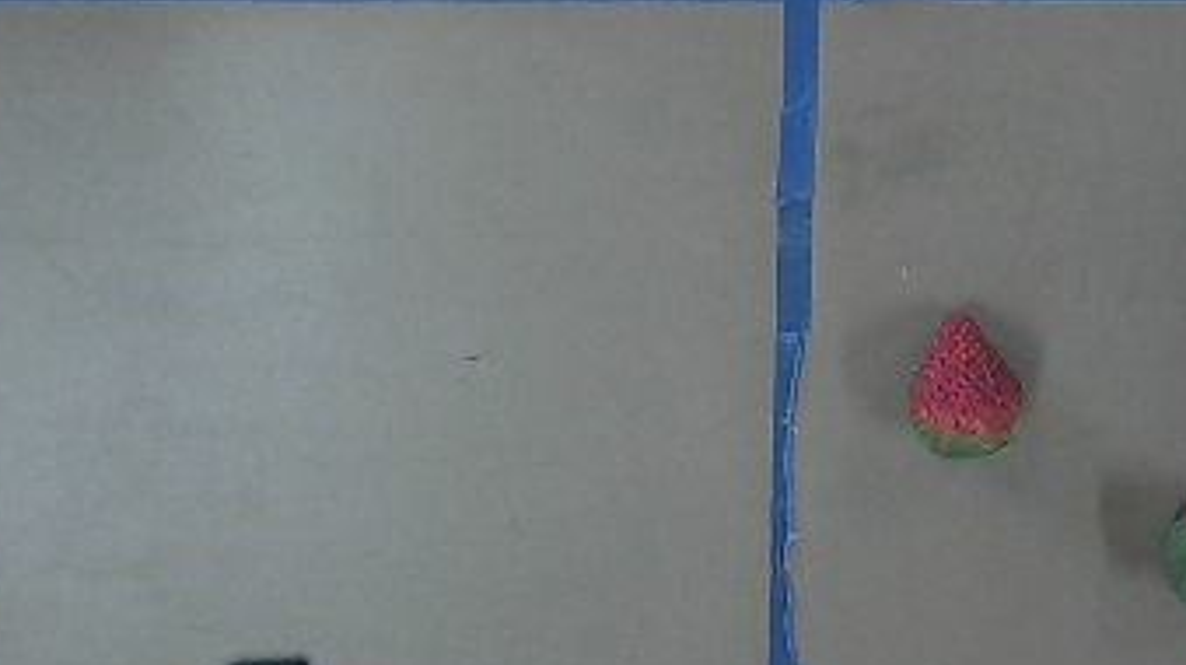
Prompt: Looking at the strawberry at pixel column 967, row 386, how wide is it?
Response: roughly 3.1 cm

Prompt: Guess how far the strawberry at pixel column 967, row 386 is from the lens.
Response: roughly 44.6 cm

